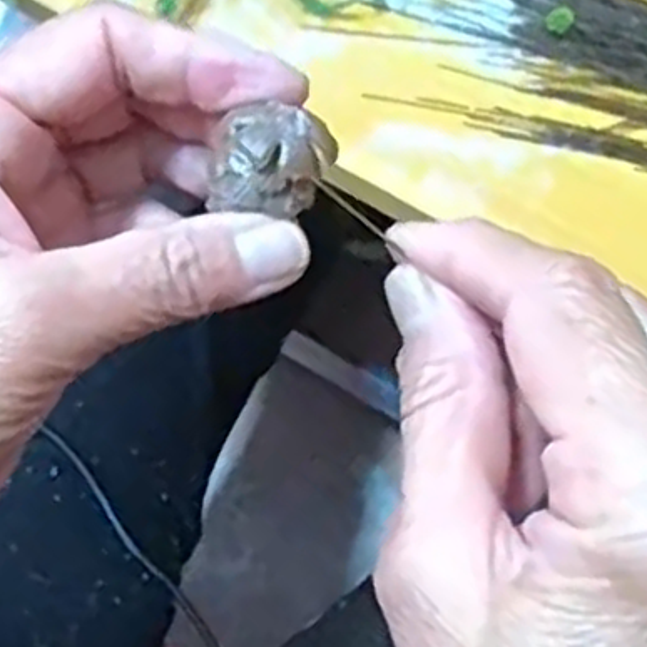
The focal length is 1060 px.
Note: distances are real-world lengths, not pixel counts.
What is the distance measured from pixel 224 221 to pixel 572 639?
0.100 metres

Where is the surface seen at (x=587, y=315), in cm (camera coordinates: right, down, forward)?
(4.2, -0.2, 17.3)

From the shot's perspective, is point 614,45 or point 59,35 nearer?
point 59,35

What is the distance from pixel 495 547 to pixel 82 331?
0.270ft

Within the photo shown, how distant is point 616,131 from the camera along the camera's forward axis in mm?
484

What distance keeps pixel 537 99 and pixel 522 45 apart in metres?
0.031

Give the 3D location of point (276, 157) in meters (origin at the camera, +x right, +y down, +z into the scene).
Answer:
(-0.009, -0.032, 0.205)

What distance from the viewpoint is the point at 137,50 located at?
0.688 ft

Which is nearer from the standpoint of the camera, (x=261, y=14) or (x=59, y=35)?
(x=59, y=35)

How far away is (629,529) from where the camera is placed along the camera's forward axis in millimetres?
157

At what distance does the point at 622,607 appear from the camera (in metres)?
0.160

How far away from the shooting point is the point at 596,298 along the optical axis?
6.98 inches

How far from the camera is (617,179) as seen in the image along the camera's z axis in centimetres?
46.9

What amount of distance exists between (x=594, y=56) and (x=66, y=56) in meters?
0.349

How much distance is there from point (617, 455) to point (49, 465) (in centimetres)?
35.2

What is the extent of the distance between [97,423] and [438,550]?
35.8 centimetres

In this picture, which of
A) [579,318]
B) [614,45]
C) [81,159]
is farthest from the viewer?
[614,45]

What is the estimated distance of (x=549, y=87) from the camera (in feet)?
1.612

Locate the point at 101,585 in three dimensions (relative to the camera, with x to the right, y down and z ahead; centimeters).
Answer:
(-9.7, 11.4, 46.5)

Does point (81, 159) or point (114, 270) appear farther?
point (81, 159)

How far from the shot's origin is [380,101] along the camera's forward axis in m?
0.471

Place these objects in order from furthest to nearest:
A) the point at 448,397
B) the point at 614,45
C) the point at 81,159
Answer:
1. the point at 614,45
2. the point at 81,159
3. the point at 448,397

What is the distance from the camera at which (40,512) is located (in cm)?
45.2
